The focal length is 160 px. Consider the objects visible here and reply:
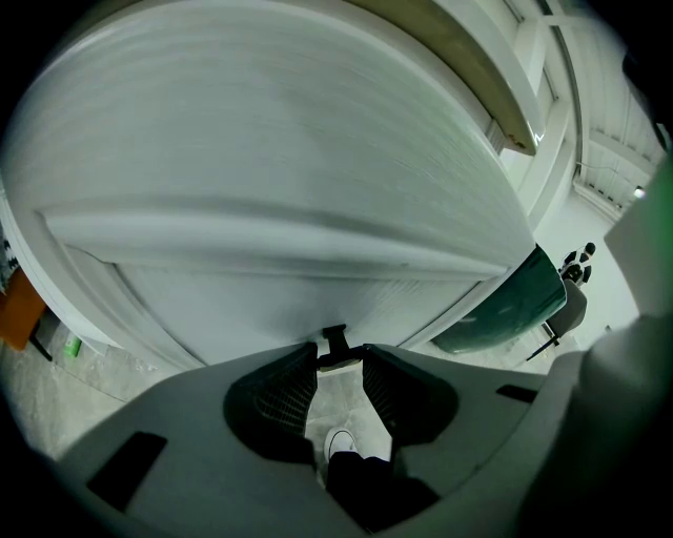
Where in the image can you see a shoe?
(339, 445)

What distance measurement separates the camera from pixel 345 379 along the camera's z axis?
0.491 metres

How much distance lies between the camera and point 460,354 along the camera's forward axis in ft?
2.354

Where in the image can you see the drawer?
[294, 190]

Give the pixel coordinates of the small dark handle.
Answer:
[335,338]

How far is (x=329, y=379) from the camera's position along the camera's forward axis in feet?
1.575
